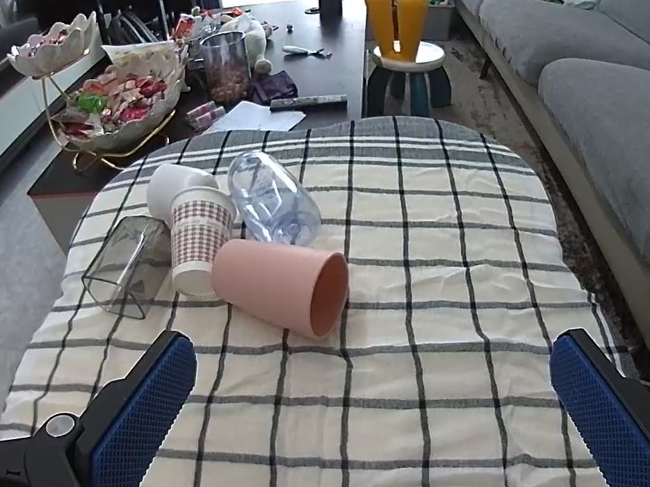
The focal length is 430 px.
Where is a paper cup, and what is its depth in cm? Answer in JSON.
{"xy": [201, 215], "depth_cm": 38.9}
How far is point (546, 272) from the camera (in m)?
0.402
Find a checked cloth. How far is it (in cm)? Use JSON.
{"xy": [395, 475], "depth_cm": 26.6}
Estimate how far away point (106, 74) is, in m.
0.779
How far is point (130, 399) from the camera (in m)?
0.073
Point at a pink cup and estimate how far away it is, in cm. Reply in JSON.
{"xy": [295, 287], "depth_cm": 32.2}
